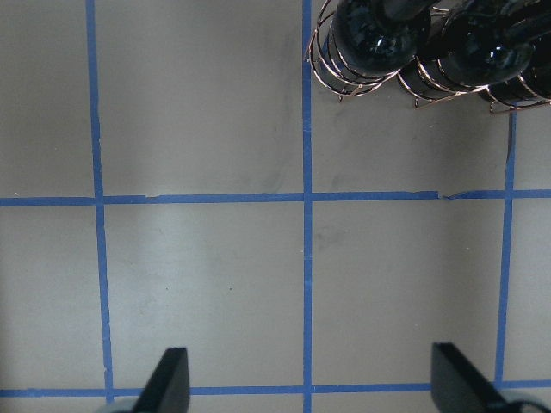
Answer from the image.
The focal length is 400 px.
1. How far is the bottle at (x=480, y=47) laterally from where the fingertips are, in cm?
Right: 13.6 cm.
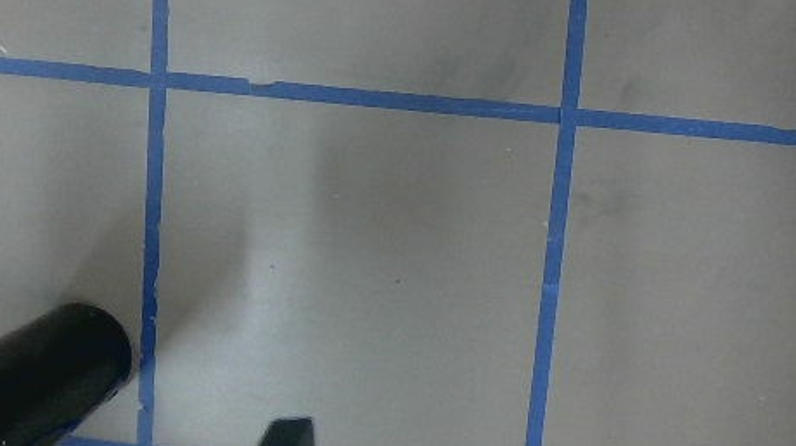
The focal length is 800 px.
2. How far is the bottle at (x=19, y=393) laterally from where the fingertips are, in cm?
Left: 25.1 cm.
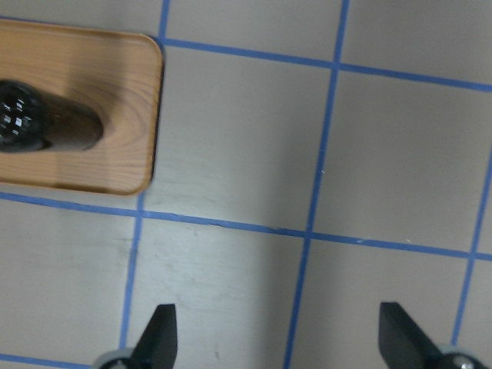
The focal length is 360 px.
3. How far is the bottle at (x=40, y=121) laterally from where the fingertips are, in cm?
Left: 20.9 cm.
